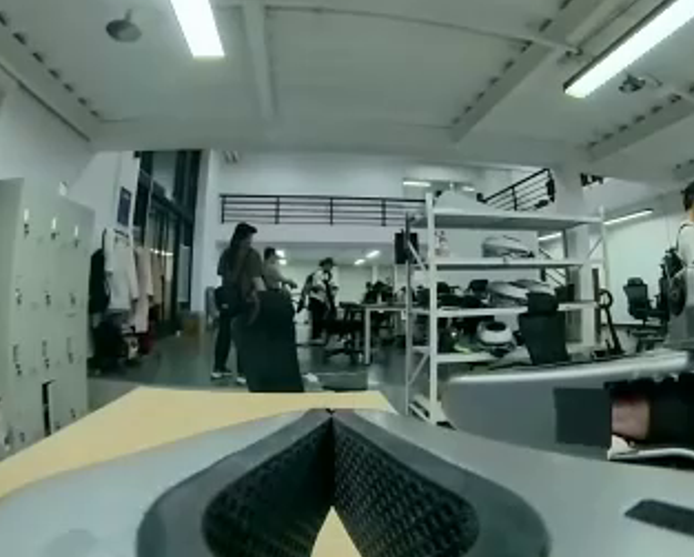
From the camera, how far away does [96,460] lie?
24.53 inches

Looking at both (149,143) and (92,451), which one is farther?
(149,143)

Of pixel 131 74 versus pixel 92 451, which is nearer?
pixel 92 451

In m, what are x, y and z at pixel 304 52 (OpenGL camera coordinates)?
(-0.283, 1.586, -2.038)

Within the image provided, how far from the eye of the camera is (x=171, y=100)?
2.509 meters

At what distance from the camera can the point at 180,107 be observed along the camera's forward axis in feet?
8.680

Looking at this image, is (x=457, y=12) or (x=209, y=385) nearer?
(x=457, y=12)

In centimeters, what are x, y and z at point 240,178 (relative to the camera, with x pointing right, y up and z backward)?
(-161.9, 151.3, -480.9)

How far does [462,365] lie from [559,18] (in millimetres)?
2702

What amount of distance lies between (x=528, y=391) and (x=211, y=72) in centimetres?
284.6

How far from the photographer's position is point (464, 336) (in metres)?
2.932

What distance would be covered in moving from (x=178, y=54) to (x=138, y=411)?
2326 mm

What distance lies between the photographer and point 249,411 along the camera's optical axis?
42.49 inches

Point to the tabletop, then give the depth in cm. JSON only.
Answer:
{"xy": [120, 438], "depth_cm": 76.1}

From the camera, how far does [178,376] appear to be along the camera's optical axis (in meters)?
3.321

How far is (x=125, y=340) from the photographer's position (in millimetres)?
3121

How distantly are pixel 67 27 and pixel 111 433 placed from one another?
2479 mm

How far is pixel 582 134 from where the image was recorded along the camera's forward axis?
310.8 cm
